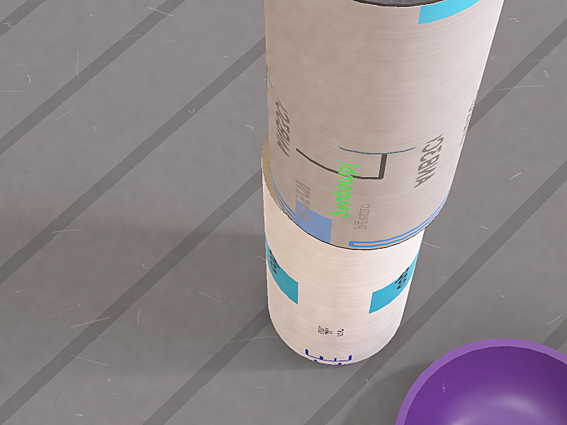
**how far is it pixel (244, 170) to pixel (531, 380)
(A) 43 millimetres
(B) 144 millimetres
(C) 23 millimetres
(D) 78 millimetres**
B

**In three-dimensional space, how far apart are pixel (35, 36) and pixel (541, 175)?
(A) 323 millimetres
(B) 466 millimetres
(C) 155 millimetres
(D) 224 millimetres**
D

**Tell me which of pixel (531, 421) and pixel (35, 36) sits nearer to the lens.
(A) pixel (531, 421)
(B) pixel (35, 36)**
A

